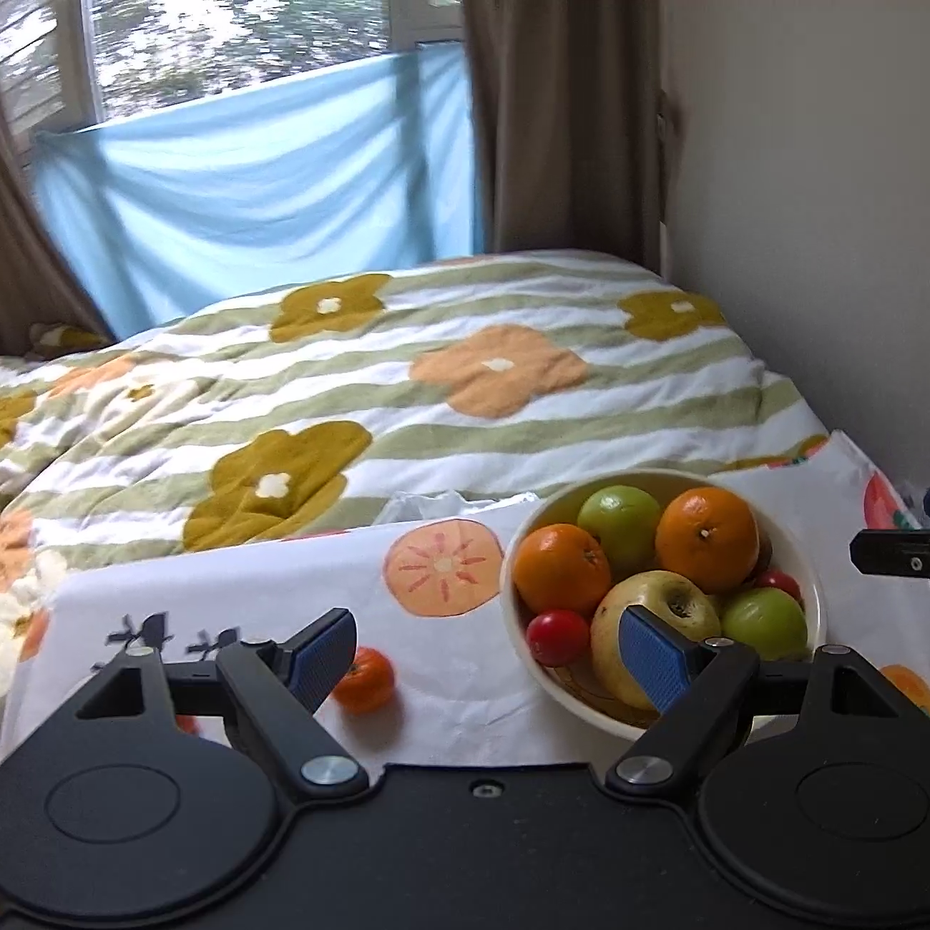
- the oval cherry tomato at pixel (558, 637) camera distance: 26.3 centimeters
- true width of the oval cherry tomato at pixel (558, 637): 3.3 centimeters
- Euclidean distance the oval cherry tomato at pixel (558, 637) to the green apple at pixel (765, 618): 11.4 centimeters
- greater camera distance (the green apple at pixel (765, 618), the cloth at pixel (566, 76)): The cloth
